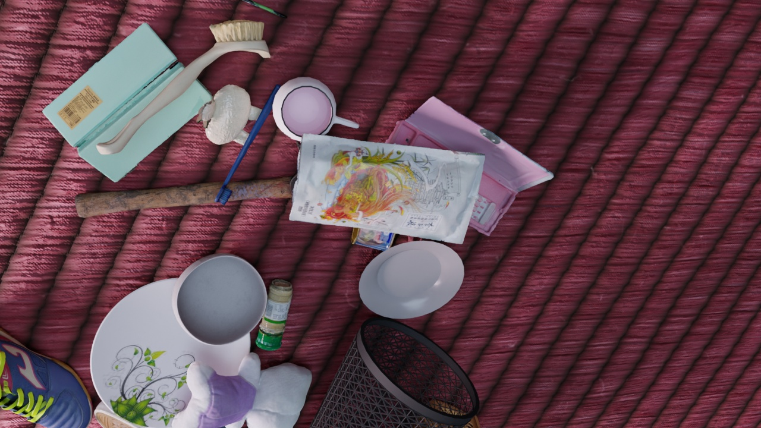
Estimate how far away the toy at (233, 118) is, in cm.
76.2
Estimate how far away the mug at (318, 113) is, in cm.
77.6
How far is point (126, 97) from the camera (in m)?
0.713
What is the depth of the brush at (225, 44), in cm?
70.6
